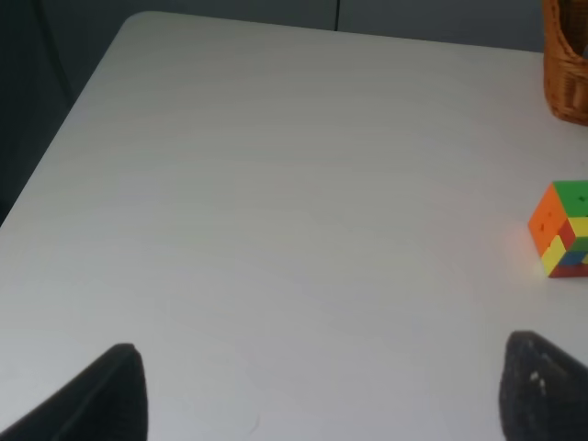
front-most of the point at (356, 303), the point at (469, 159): point at (356, 303)
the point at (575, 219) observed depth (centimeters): 42.0
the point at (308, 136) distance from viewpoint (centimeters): 53.6
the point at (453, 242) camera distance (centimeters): 46.6
